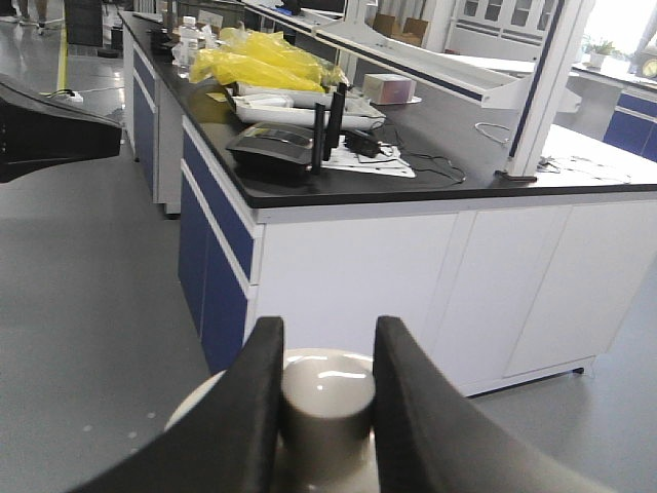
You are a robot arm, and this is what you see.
> Checking: how far is pixel (264, 201) from my camera right now, in feet? Round it. Use a full sentence.
Pixel (264, 201) lies at roughly 3 ft from the camera.
> Give a pixel on the black-topped bench, and its distance along the optical axis in feet.
(431, 175), 4 ft
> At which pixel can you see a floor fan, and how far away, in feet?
I can't tell, because I don't see any floor fan.
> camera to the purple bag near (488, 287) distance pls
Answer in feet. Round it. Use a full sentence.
I can't see the purple bag here.
